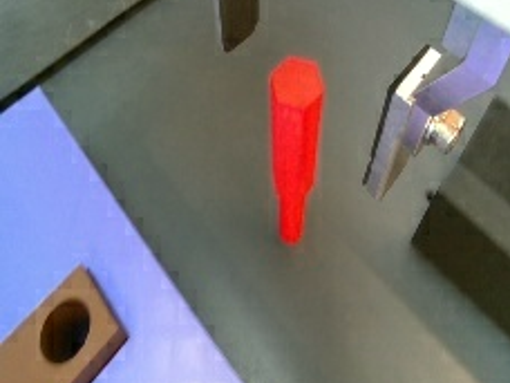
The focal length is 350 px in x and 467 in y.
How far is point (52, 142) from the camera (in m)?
0.187
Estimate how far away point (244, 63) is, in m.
0.287
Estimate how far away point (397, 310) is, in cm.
20.1
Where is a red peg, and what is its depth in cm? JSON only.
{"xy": [296, 86], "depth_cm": 14.1}
